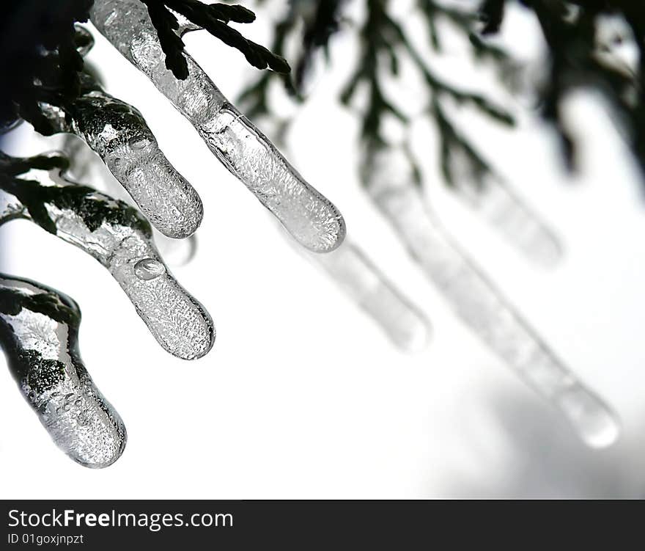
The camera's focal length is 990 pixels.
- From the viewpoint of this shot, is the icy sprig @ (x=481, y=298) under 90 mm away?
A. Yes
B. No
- B
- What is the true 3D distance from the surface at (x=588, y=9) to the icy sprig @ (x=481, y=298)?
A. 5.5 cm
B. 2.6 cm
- A
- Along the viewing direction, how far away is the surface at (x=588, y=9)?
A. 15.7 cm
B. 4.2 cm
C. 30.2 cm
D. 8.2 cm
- A
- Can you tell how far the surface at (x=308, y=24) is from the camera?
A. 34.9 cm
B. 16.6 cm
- B
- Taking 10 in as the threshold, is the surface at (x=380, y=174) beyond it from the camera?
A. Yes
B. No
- B
